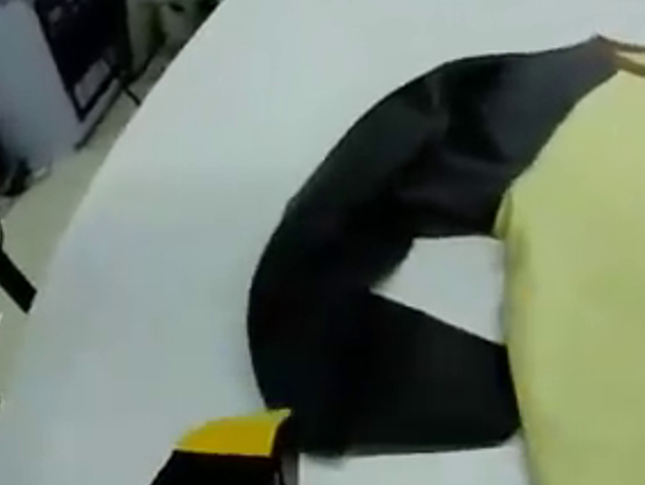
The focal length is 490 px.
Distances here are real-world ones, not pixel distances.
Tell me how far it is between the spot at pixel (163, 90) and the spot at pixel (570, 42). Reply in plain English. The distance is about 0.351 metres.
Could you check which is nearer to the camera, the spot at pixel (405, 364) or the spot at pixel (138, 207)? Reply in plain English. I'd say the spot at pixel (405, 364).
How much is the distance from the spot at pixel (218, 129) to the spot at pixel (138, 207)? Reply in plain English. 0.081 metres
